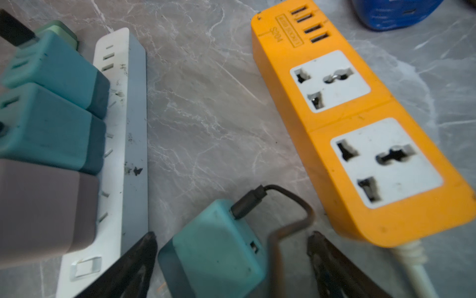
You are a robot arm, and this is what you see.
Input: how much sideways and how much vertical for the gripper to target the orange power strip located at (x=394, y=193)
A: left 7.1 centimetres; up 3.8 centimetres
B: right 7.1 centimetres; down 3.8 centimetres
C: left 7.1 centimetres; down 3.8 centimetres
D: right 7.1 centimetres; up 3.8 centimetres
Output: D
Input: how much sideways and how much vertical for the gripper to target the white power strip located at (x=119, y=53)
A: left 10.9 centimetres; down 9.0 centimetres
B: left 10.9 centimetres; up 9.0 centimetres
C: right 10.9 centimetres; down 9.0 centimetres
D: right 10.9 centimetres; up 9.0 centimetres
Output: B
Input: Would the hand remain short of the white power strip located at (x=119, y=53) following a 20 centimetres forward move along its axis?
A: No
B: Yes
Output: A
